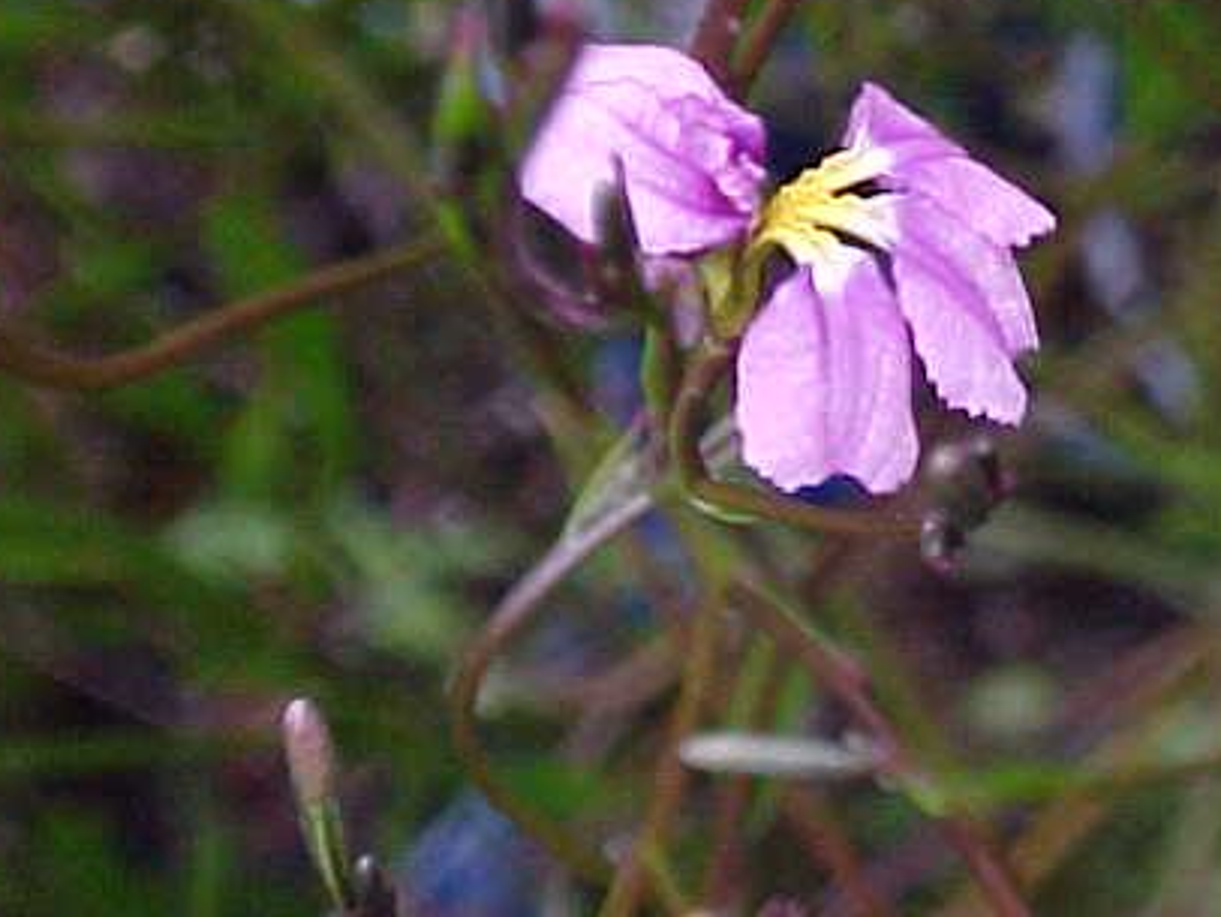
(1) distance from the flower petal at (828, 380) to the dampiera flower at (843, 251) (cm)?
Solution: Approximately 0.6 cm.
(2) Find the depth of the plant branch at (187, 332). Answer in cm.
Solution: Approximately 19.0 cm.
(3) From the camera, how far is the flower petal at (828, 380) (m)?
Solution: Approximately 0.155 m.
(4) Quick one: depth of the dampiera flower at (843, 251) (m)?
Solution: Approximately 0.159 m.
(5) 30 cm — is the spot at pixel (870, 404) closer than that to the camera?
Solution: Yes.
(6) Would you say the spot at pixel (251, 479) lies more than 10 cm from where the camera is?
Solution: Yes.
